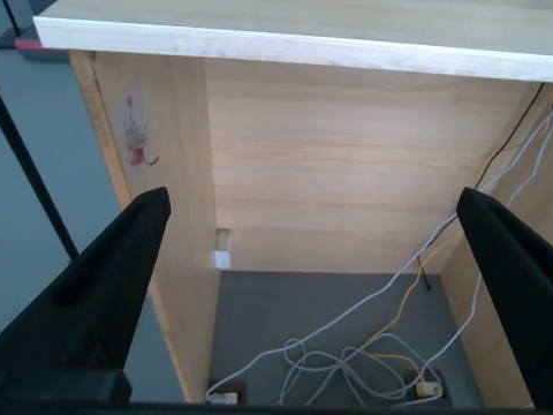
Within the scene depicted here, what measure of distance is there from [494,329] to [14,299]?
1.302 m

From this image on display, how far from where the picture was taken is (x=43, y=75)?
5.906 feet

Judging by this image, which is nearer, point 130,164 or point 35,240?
point 130,164

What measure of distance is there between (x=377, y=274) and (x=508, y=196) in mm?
471

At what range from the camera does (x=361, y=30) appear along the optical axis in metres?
0.237

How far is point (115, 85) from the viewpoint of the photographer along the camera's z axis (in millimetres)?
308

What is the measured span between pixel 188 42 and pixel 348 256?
106.0 cm

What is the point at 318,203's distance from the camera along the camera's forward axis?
1043 mm

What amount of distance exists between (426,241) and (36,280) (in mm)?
1145

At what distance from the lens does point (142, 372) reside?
3.410ft

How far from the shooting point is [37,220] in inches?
49.60

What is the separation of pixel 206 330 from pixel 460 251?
776 millimetres

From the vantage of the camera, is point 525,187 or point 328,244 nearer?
point 525,187

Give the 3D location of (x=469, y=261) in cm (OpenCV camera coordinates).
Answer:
(56.7, 15.8, 112.4)

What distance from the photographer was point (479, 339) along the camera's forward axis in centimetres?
106.0

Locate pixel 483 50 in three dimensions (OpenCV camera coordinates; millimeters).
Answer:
(119, -90, 222)

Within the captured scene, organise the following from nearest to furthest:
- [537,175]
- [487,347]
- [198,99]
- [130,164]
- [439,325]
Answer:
[130,164], [198,99], [537,175], [487,347], [439,325]

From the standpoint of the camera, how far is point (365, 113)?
854 mm

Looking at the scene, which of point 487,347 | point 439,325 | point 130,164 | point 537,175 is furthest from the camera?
point 439,325

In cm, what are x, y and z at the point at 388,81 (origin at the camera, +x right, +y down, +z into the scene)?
(23.3, -26.0, 80.5)

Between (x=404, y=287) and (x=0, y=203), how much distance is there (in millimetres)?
1336

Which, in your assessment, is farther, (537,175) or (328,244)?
(328,244)

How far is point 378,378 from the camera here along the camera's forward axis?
1060 millimetres
